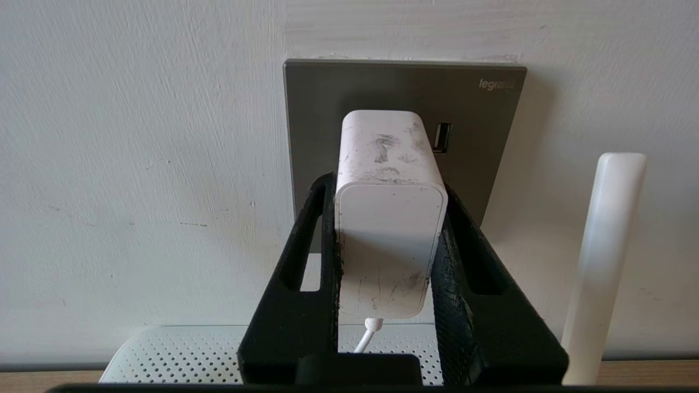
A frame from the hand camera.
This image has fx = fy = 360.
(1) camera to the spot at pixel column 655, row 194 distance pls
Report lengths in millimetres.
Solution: 181 mm
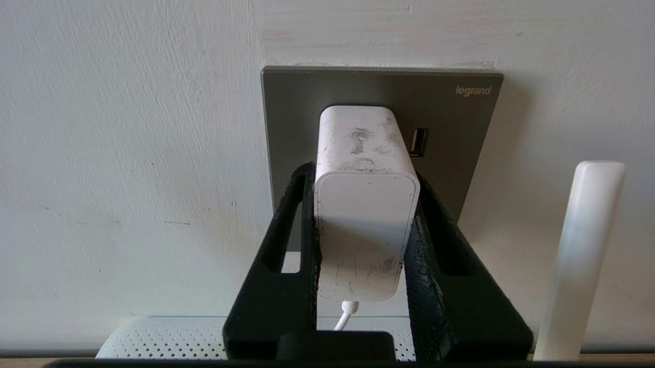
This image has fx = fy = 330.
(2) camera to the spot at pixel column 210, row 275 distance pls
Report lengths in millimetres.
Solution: 193 mm
